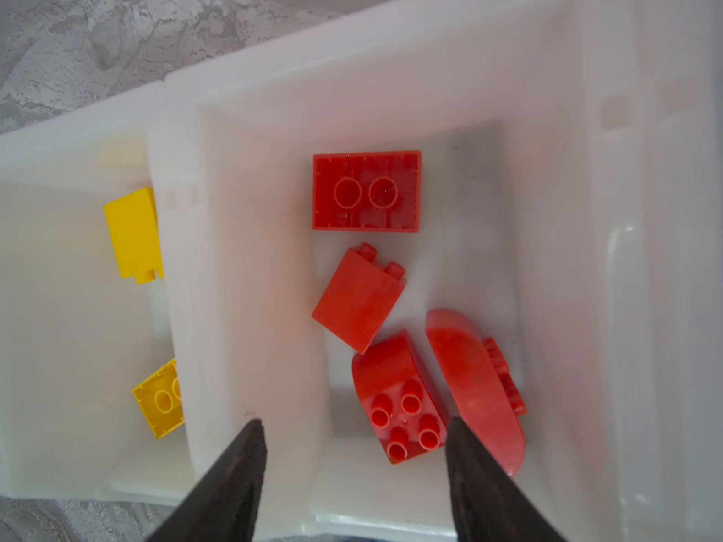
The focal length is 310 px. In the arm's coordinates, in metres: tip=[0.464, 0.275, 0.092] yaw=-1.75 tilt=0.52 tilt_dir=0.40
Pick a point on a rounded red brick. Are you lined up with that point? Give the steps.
Rounded red brick: pixel (401, 406)
Where the gripper would land: (383, 369)
Error right in the image ≈ 0.009 m
Error up in the image ≈ -0.012 m
Image right, in the arm's axes = (cos(yaw), sin(yaw)) = (cos(-1.75), sin(-1.75)) = (-0.178, -0.984)
Image up, in the arm's axes = (-sin(yaw), cos(yaw)) = (0.984, -0.178)
Move = error right × image right + error up × image up = 0.009 × (-0.178, -0.984) + (-0.012) × (0.984, -0.178) = (-0.013, -0.007) m
New position = tip + move = (0.464, 0.275) + (-0.013, -0.007) = (0.451, 0.268) m
Distance to move = √((-0.013)² + (-0.007)²) = 0.015 m
Lined up (within 0.02 m)? 0.015 < 0.02, so yes
